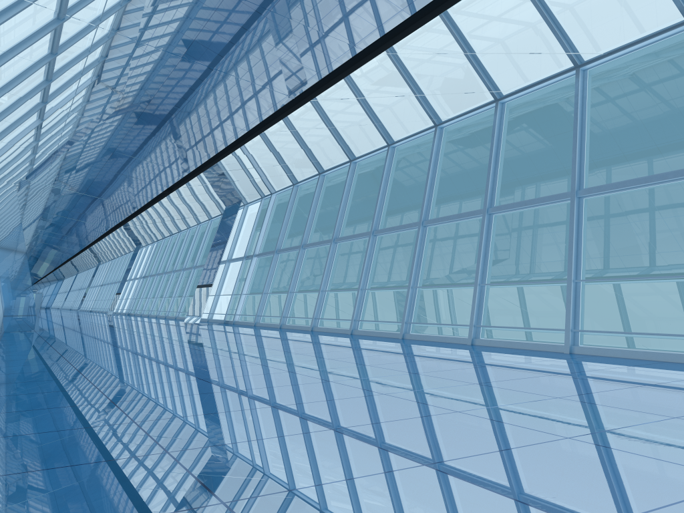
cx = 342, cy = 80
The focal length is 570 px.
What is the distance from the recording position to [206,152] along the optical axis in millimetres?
11608

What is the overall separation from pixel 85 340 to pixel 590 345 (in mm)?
45533

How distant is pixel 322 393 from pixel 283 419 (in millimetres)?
1089

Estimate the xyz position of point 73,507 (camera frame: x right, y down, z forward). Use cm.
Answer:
(-108, 172, 227)

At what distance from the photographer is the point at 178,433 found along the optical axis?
3.49 m

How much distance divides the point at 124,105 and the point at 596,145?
51918 millimetres

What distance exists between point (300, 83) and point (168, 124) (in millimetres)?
3648

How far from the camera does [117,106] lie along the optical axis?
9.95 m

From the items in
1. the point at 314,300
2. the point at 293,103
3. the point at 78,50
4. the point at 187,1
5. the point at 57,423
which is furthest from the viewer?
the point at 314,300

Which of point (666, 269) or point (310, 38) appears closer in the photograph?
point (310, 38)

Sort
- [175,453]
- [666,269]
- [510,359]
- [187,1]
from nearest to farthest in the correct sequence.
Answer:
[175,453] < [187,1] < [510,359] < [666,269]

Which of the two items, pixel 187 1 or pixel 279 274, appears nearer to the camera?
pixel 187 1

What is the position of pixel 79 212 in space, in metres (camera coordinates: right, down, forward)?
(-9.62, 4.86, 20.74)

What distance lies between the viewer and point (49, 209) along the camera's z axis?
832 inches

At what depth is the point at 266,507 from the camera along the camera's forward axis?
87.9 inches

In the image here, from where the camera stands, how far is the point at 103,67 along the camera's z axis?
8505 millimetres

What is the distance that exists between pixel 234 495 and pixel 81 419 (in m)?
2.19

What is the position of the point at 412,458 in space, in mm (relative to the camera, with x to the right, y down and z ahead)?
(357, 1917, 2866)

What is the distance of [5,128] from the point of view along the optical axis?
12296 mm

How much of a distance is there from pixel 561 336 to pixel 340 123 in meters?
43.8

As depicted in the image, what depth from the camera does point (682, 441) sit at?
10.1 ft

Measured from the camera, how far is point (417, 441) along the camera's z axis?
3207 millimetres

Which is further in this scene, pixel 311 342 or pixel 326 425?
pixel 311 342
